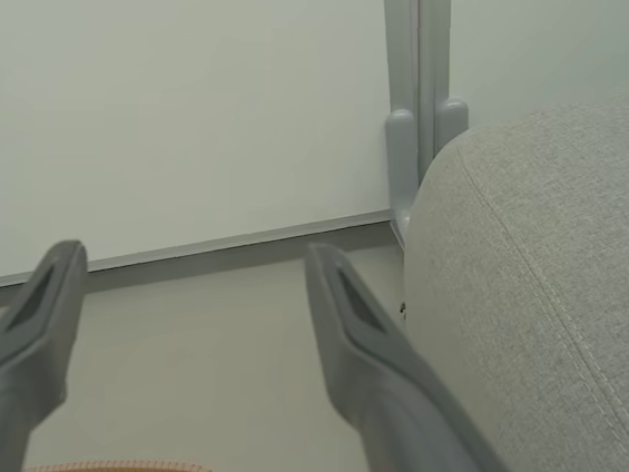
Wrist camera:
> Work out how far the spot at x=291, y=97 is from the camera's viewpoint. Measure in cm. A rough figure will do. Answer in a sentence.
The range from the camera to the spot at x=291, y=97 is 75 cm.
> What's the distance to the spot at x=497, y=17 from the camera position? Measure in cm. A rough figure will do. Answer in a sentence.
In this image, the depth of the spot at x=497, y=17 is roughly 73 cm.
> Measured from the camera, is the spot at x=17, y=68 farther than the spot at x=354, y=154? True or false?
False.
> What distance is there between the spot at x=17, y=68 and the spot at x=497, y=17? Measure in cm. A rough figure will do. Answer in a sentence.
The direct distance between the spot at x=17, y=68 and the spot at x=497, y=17 works out to 62 cm.
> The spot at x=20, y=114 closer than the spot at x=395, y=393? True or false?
False.
